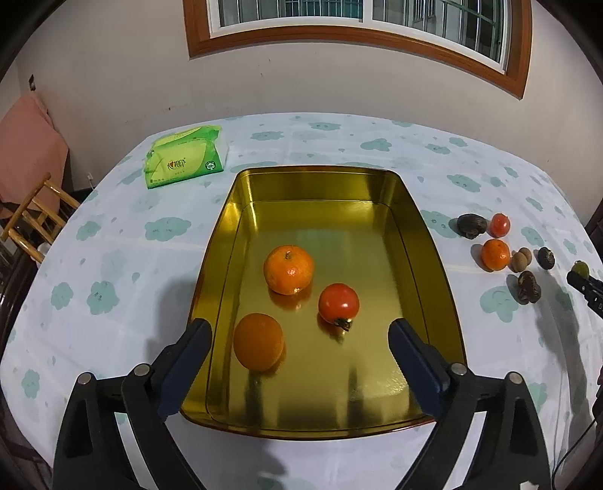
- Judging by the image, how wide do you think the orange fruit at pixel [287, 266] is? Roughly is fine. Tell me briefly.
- 0.04 m or so.
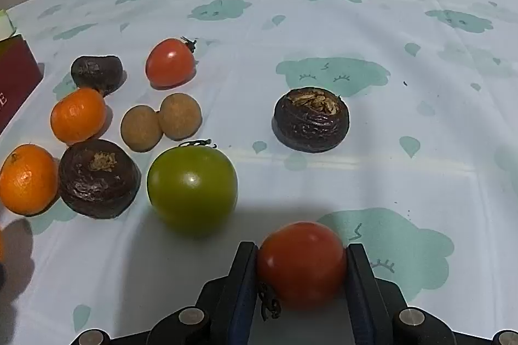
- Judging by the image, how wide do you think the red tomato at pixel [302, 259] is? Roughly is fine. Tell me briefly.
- 0.03 m or so.
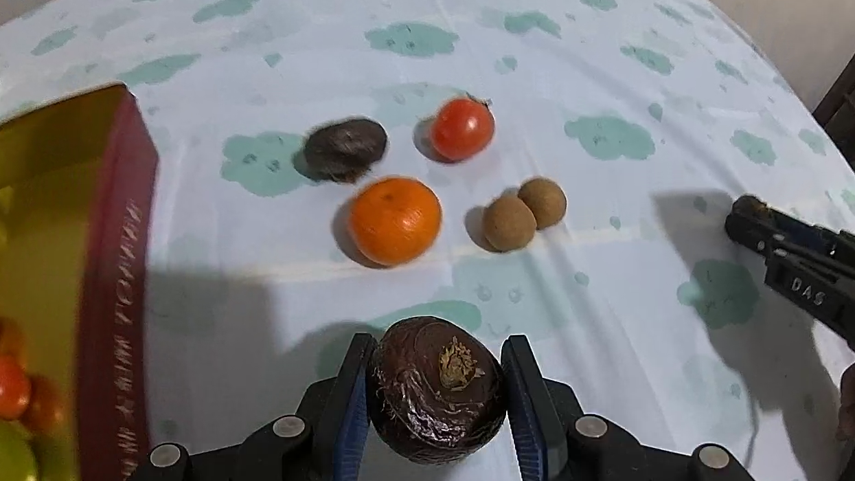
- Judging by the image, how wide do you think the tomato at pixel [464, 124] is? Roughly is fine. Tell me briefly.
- 0.03 m or so.
